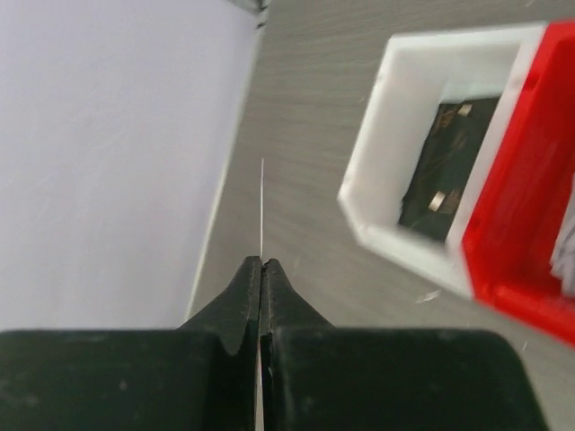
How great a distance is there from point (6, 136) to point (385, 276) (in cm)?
56.1

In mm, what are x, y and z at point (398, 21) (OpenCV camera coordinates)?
(118, -206, 421)

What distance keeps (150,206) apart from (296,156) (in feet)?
1.062

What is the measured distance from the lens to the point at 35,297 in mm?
638

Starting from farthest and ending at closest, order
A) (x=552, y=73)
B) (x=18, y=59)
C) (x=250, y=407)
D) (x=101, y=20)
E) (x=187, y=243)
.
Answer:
(x=187, y=243), (x=101, y=20), (x=18, y=59), (x=552, y=73), (x=250, y=407)

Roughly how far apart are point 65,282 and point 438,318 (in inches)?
24.09

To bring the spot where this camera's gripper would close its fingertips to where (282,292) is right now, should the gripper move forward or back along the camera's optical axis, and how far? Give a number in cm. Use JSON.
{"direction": "back", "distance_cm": 4.3}

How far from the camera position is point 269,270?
0.416ft

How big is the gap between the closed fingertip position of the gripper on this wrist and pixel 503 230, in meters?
0.193

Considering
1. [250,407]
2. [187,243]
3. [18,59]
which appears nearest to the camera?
[250,407]

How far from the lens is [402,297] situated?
37.6 centimetres

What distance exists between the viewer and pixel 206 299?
2.250ft

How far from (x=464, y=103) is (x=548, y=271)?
15.2cm

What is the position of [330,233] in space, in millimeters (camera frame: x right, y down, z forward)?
(50, 21, 463)

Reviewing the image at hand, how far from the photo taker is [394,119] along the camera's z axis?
1.124 ft

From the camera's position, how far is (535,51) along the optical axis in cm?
23.8

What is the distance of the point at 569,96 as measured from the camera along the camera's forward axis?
253mm

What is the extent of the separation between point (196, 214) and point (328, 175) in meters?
0.371

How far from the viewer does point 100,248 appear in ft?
2.225

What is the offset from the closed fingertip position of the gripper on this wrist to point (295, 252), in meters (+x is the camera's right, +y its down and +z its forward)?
(0.020, 0.029, 0.362)

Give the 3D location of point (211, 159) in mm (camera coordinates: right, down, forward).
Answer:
(-148, -109, 750)

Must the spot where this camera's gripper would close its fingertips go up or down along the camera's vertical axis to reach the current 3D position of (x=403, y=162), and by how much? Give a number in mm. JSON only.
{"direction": "up", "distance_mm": 68}

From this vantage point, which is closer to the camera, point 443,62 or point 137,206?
point 443,62

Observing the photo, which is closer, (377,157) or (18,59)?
(377,157)

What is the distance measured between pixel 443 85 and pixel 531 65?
11.5cm

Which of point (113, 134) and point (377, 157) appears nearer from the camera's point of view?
point (377, 157)

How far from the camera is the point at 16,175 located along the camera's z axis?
568 millimetres
